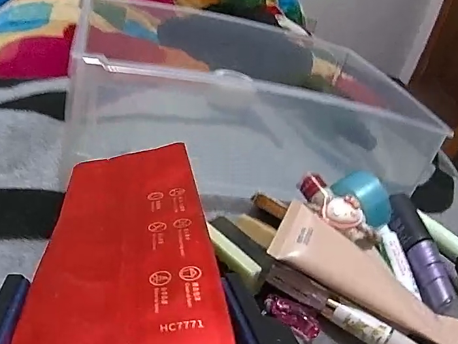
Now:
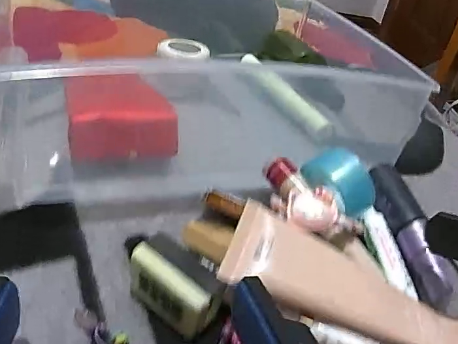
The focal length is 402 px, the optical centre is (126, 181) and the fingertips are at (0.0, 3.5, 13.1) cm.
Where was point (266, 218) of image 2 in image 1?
[308, 212]
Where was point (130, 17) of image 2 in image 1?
[176, 48]
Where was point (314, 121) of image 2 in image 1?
[342, 155]
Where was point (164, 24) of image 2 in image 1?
[210, 57]
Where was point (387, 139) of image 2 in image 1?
[403, 180]
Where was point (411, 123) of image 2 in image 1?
[426, 168]
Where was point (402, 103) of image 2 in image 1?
[419, 151]
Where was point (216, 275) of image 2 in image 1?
[267, 251]
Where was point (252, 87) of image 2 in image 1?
[290, 120]
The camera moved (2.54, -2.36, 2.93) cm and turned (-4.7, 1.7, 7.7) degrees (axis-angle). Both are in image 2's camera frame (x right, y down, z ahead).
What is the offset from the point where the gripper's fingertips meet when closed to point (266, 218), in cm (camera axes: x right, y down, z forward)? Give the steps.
Same point in image 1: (308, 212)
Lens distortion: large, but it has little effect on this depth
With the camera's turn undone = (308, 212) rotated by (4.7, -1.7, -7.7) degrees = (294, 155)
Parallax in y = 155 - 218 = -63 px
Pixels from centre = 155 - 181 = -26 px
Depth = (focal length × move down - pixels from centre × move ahead) / parallax = (402 × (-2.36) - (-26) × 2.93) / (-63) = (-948.72 - (-76.18)) / (-63) = -872.54 / (-63) = 13.8 cm
Right of the camera ≈ 5.1 cm
Down from the camera ≈ 1.3 cm
From the fingertips = (right, down, depth) - fingertips = (5.1, 1.3, 13.8) - (0.0, 3.5, 13.1) = (5.1, -2.2, 0.7) cm
Between the fingers? no
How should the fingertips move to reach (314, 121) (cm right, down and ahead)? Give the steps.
Same point in image 1: (342, 155)
Lens distortion: too large to triangulate
Depth by eye ≈ 18.3 cm
Right of the camera ≈ 9.4 cm
Down from the camera ≈ -2.9 cm
From the fingertips = (right, down, depth) - fingertips = (9.4, -2.9, 18.3) - (0.0, 3.5, 13.1) = (9.4, -6.4, 5.2) cm
Between the fingers? no
